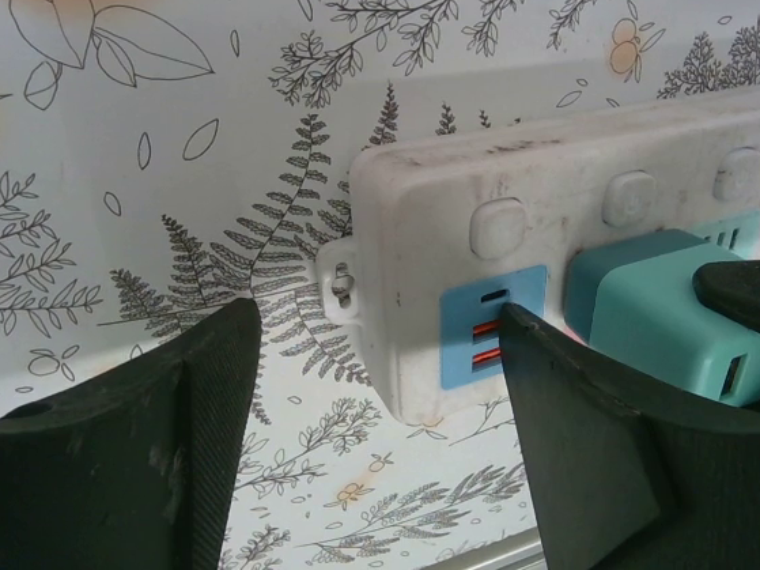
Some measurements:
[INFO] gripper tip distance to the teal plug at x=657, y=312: 7 cm.
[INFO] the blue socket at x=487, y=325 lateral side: Right.
